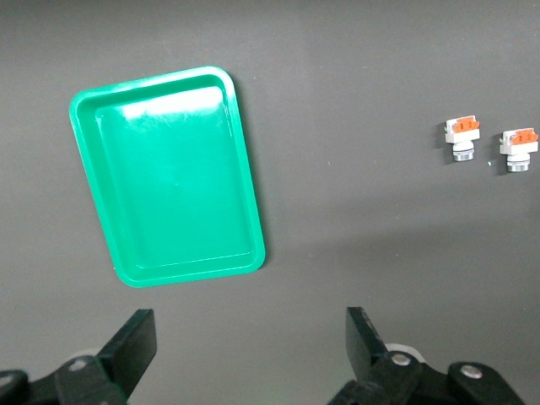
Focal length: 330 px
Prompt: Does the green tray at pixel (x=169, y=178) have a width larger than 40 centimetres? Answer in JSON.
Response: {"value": false}

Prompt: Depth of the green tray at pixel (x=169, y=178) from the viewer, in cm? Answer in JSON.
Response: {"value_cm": 54.7}

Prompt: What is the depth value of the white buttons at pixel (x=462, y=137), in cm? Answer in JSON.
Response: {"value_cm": 47.9}

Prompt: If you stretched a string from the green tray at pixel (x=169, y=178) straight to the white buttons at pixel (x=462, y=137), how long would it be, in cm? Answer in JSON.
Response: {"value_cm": 46.2}

